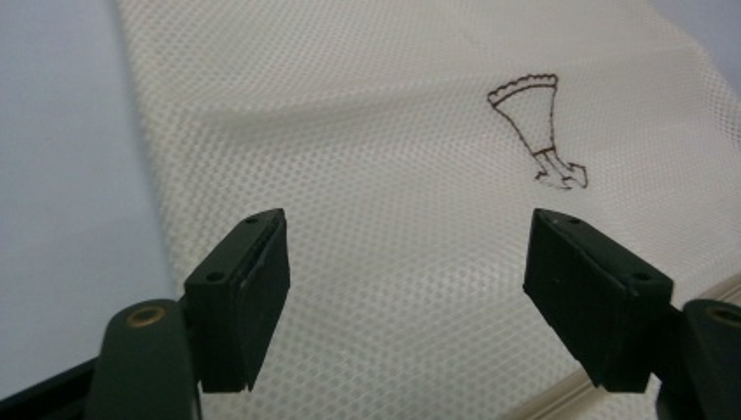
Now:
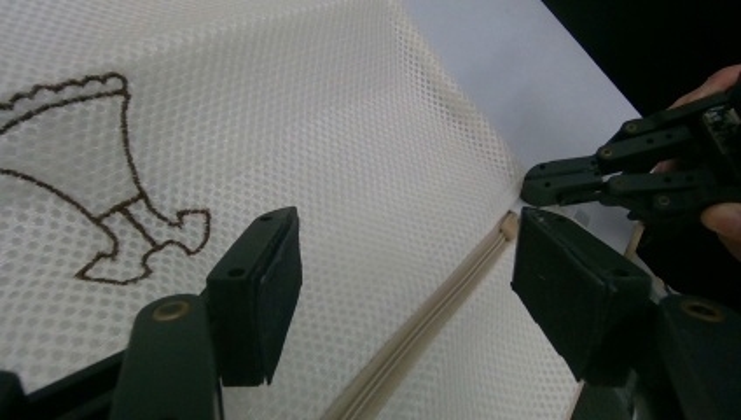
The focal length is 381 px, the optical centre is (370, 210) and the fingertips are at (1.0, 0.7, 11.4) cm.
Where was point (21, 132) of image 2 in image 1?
[517, 97]
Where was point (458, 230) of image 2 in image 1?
out of view
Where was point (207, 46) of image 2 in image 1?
[591, 67]
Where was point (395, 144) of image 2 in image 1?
[698, 158]
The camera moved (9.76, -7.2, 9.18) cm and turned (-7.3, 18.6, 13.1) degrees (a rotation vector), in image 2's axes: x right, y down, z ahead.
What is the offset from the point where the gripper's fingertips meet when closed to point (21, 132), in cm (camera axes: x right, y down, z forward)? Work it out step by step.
Match in image 1: (517, 97)
Lens distortion: small
With the camera's turn undone = (517, 97) rotated by (7.3, -18.6, -13.1) degrees = (357, 33)
Shift in x = 357 - 21 = 336 px
Pixels from centre = 357 - 370 = -13 px
Depth = (focal length * move right - pixels from centre * move ahead) / shift = (381 * 9.76 - (-13) * 9.18) / 336 = (3718.56 - (-119.34)) / 336 = 3837.9 / 336 = 11.4 cm
Right of the camera: about -10.6 cm
Down from the camera: about -2.4 cm
Offset = (right, down, depth) - fingertips = (-10.6, -2.4, 11.4) - (1.0, 0.7, 11.4) = (-11.6, -3.1, 0.0) cm
Between the fingers? no
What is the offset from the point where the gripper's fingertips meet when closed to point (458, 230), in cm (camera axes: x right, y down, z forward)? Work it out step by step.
Match in image 1: out of view, so can't triangulate
Estimated depth: about 19.4 cm
Right of the camera = (x - centre x) * depth / focal length = (458 - 370) * 19.4 / 381 = 4.5 cm
Down from the camera = (y - centre y) * depth / focal length = (230 - 210) * 19.4 / 381 = 1.0 cm
Offset = (right, down, depth) - fingertips = (4.5, 1.0, 19.4) - (1.0, 0.7, 11.4) = (3.5, 0.3, 8.0) cm
Between the fingers? no
